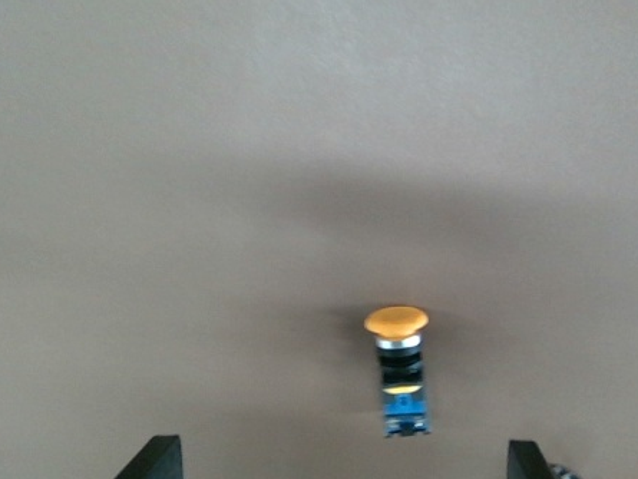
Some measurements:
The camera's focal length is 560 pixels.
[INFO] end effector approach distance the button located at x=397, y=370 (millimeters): 184
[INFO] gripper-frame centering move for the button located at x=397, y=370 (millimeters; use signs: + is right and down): (+20, +37)
